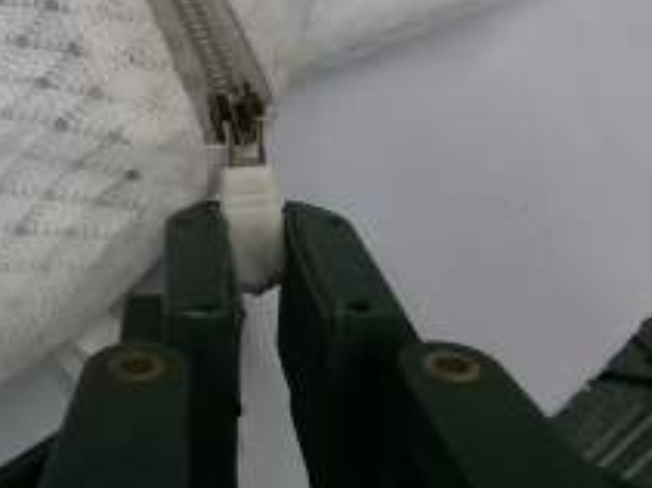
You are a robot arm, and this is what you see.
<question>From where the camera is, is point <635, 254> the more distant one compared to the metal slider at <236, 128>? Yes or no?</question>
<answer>yes</answer>
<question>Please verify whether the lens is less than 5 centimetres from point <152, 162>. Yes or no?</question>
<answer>no</answer>
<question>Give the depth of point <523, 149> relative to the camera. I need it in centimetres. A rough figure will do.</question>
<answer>16 centimetres</answer>
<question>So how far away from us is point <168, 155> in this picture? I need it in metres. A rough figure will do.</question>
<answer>0.10 metres</answer>
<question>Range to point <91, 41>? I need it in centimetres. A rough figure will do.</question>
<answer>10 centimetres</answer>
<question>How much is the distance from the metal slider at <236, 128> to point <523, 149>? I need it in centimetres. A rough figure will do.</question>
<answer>8 centimetres</answer>
